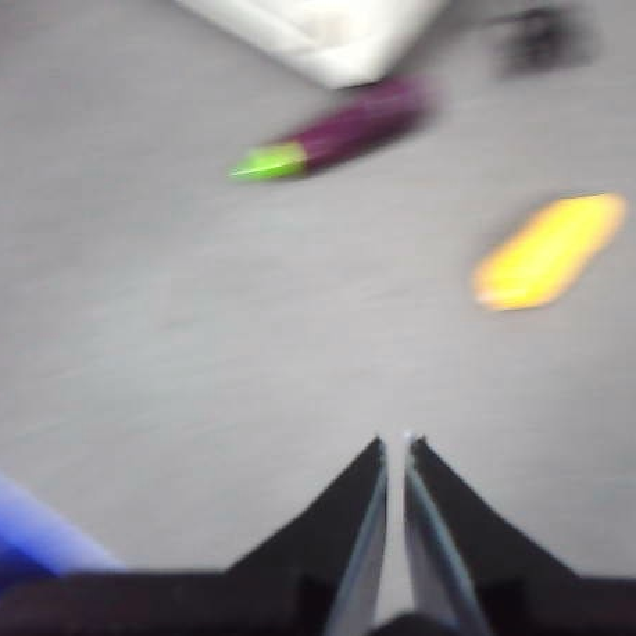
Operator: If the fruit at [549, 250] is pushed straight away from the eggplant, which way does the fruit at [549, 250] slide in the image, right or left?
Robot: right
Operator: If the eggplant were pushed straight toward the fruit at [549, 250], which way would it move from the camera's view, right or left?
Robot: right
